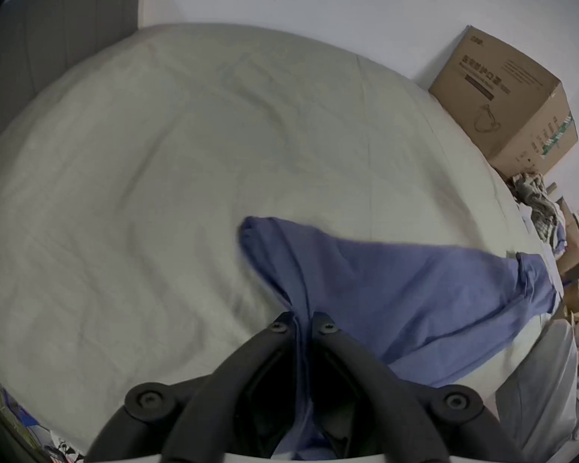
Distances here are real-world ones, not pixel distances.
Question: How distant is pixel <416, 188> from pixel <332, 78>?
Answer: Close to 34.1 centimetres.

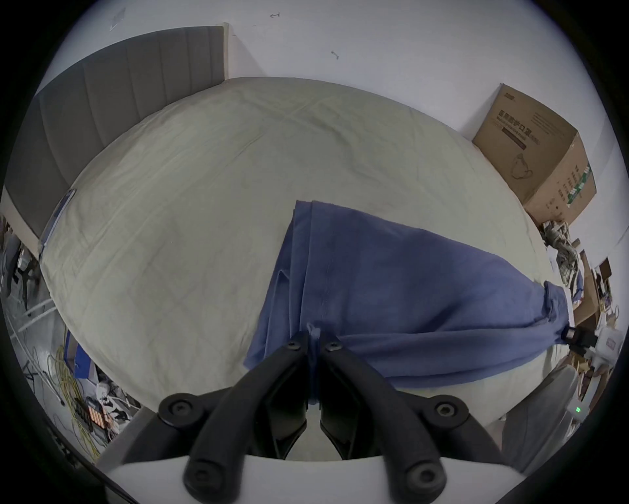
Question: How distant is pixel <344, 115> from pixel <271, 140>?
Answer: Close to 23.7 centimetres.

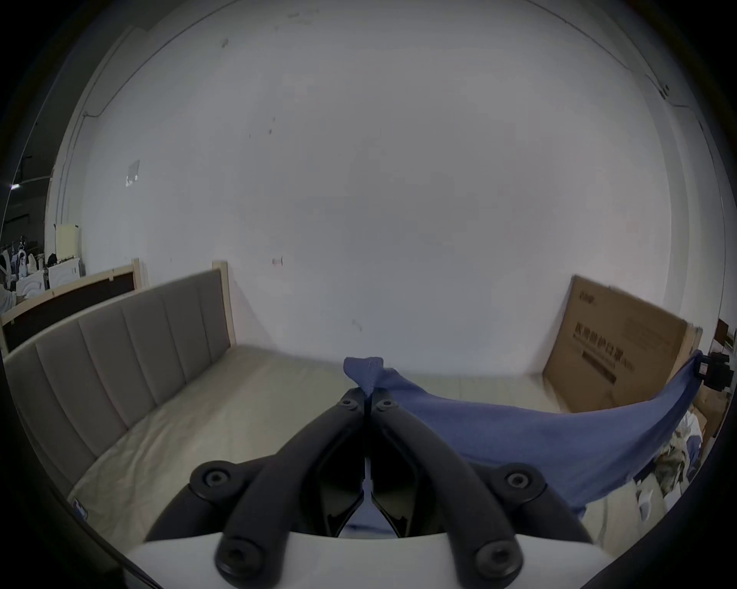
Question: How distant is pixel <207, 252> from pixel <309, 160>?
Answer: Close to 64.1 centimetres.

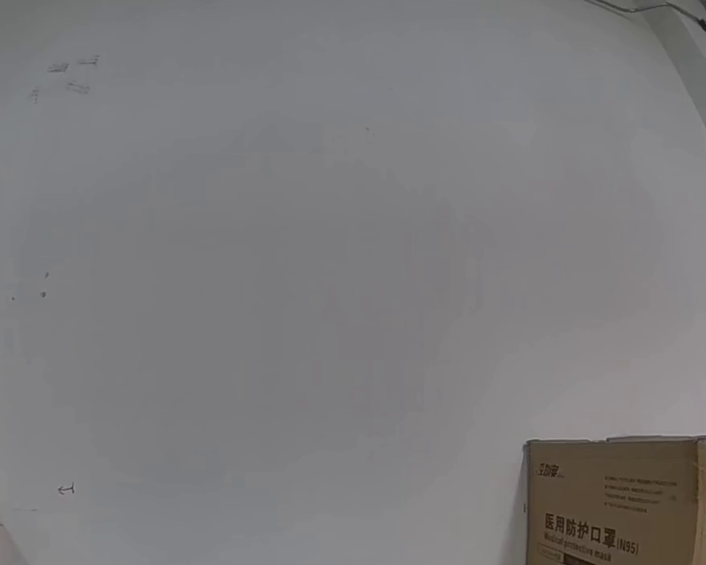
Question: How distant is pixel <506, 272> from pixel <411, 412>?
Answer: Close to 51.1 centimetres.

